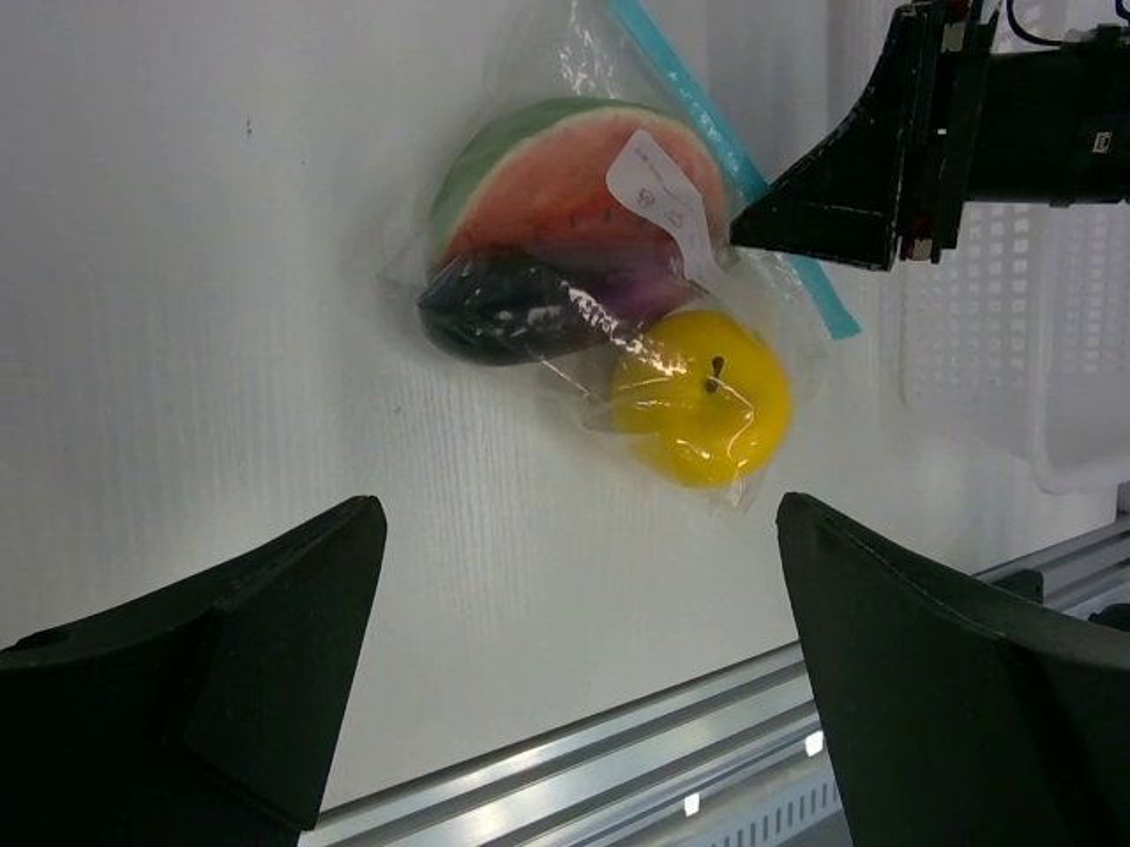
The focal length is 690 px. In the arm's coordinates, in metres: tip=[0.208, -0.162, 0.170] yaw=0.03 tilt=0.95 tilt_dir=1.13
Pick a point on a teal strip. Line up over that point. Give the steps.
Teal strip: at (818, 281)
Going straight down, the gripper lands at: (375, 452)
Offset right in the image ≈ 0.255 m
Offset up in the image ≈ 0.087 m
Image right, in the arm's axes = (cos(yaw), sin(yaw)) = (cos(0.03), sin(0.03)) = (1.000, 0.030)
Image up, in the arm's axes = (-sin(yaw), cos(yaw)) = (-0.030, 1.000)
Move = offset right × image right + offset up × image up = 0.255 × (1.000, 0.030) + 0.087 × (-0.030, 1.000) = (0.252, 0.095) m
Target = tip + move = (0.208, -0.162) + (0.252, 0.095) = (0.460, -0.067) m
Distance to move = √(0.252² + 0.095²) = 0.269 m
Lined up to begin with (within 0.02 m)? 0.269 ≥ 0.02, so no
